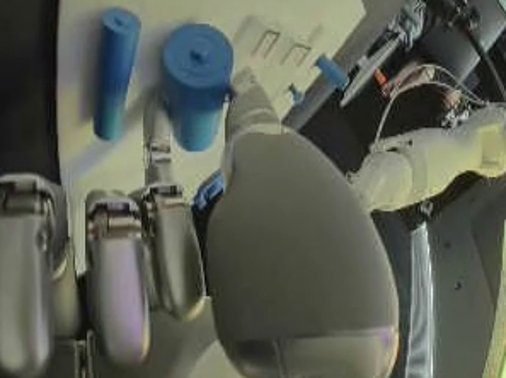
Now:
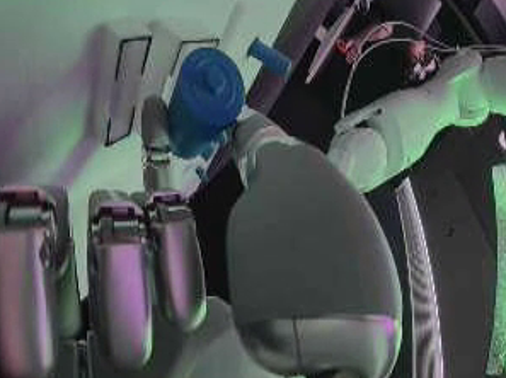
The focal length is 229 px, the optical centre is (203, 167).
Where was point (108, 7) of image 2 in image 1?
[258, 4]
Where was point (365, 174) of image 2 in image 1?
[391, 194]
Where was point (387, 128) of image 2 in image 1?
[415, 158]
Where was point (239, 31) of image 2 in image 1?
[315, 46]
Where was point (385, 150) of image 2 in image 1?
[411, 177]
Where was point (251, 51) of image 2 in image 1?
[318, 62]
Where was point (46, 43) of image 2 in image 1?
[222, 12]
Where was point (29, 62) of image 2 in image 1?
[209, 20]
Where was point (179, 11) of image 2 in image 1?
[289, 19]
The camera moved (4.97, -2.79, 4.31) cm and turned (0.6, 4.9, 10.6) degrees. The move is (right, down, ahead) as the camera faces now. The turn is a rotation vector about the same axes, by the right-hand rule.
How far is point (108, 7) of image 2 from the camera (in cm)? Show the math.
In image 1: (258, 4)
Lens distortion: too large to triangulate
Estimated depth ≈ 8.6 cm
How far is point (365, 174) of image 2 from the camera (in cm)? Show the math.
In image 1: (391, 194)
Lens distortion: too large to triangulate
Estimated depth ≈ 30.5 cm
